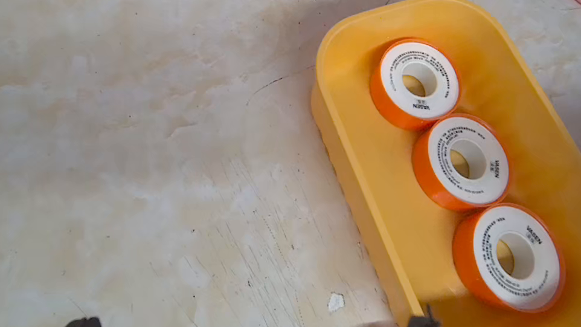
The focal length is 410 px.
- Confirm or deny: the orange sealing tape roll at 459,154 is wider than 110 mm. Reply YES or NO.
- NO.
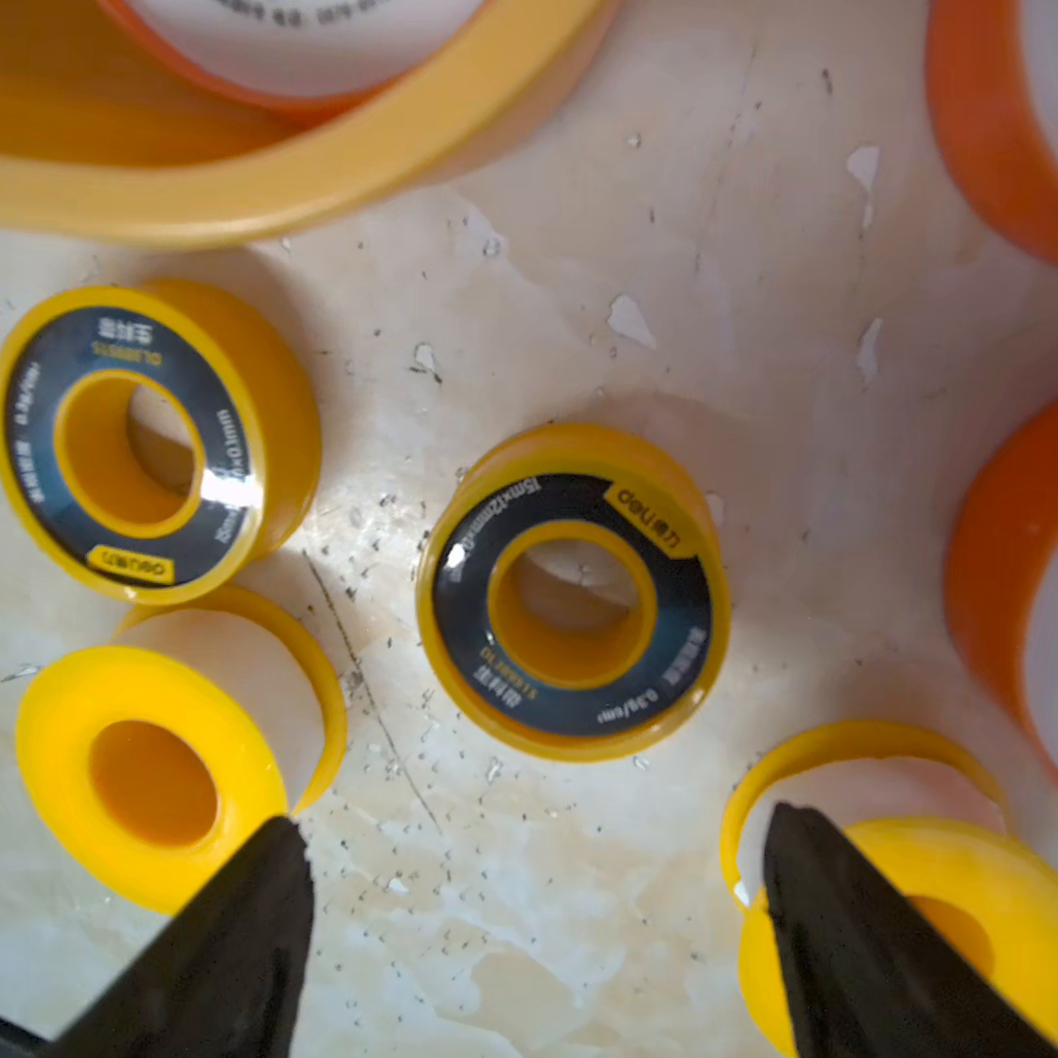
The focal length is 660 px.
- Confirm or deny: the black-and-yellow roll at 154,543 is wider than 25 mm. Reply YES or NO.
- YES.
